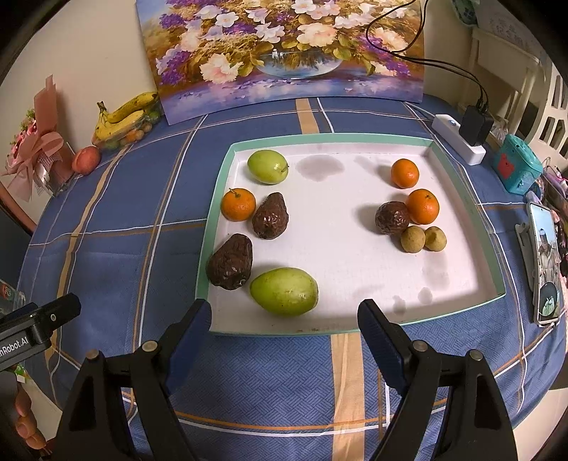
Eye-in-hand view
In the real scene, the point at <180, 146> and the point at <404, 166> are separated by 35.2cm, point to point.
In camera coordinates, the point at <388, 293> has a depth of 17.5cm.
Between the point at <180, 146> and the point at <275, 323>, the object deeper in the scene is the point at <180, 146>.
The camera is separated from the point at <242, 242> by 19.6cm.
